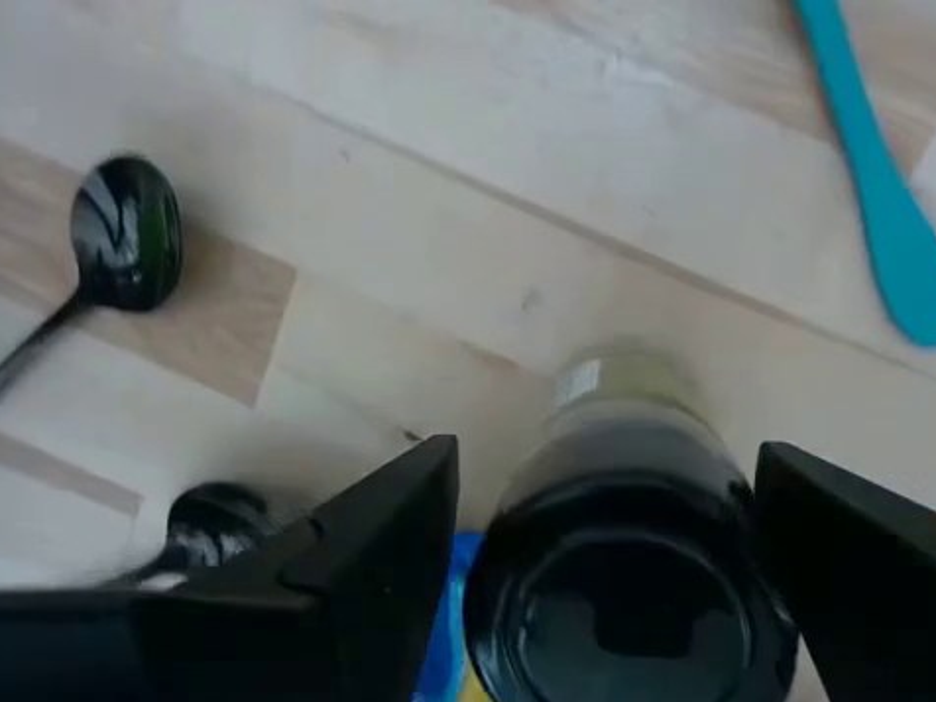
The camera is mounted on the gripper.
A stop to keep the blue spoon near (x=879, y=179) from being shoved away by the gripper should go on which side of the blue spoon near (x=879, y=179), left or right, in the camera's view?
right
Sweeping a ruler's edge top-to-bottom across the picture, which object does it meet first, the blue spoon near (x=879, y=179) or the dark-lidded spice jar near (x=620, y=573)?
the blue spoon
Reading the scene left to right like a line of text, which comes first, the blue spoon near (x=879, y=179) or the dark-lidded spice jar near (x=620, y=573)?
the dark-lidded spice jar
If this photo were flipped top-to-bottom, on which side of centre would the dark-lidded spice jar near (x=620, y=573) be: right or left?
right
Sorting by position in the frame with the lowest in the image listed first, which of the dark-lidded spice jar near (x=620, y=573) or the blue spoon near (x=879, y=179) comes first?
the dark-lidded spice jar
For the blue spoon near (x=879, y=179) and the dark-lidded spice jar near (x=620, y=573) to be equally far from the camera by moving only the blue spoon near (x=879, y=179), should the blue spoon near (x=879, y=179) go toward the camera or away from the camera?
toward the camera
